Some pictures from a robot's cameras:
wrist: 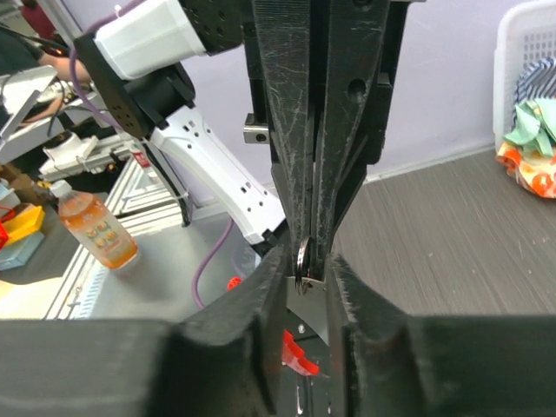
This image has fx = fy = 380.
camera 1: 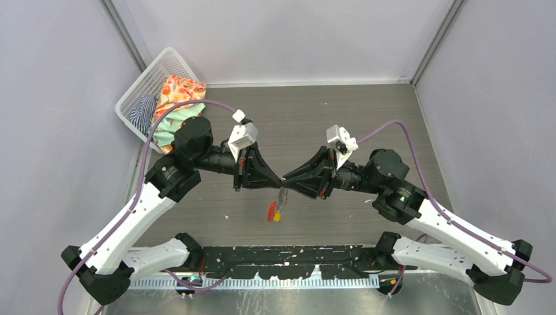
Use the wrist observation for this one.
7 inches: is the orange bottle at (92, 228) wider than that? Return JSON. {"estimate": false}
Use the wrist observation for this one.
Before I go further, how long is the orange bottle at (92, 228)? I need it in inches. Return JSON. {"estimate_in": 7.1}
